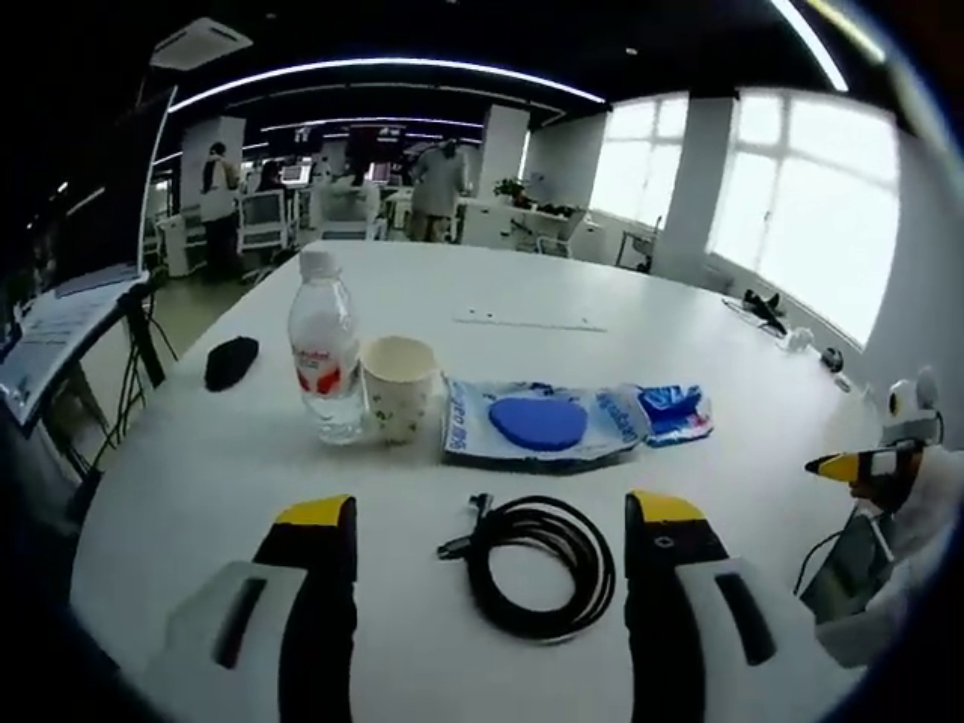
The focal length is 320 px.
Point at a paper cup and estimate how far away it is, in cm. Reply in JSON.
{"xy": [399, 368], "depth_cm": 27.1}
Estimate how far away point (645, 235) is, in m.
3.100
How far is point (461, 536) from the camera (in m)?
0.213
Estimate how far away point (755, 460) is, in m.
0.316
